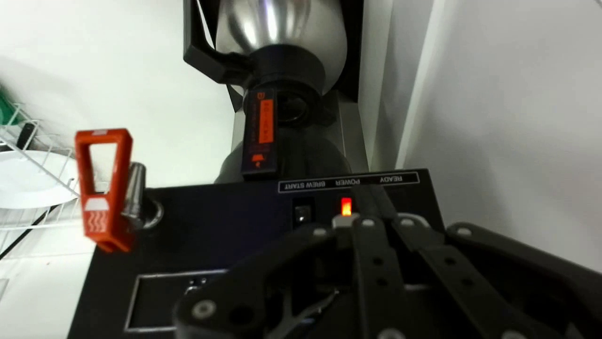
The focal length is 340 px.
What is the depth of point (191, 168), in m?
0.80
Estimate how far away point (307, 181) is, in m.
0.22
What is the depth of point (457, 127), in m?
0.33
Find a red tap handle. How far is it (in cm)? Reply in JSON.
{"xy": [105, 224], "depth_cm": 17.0}
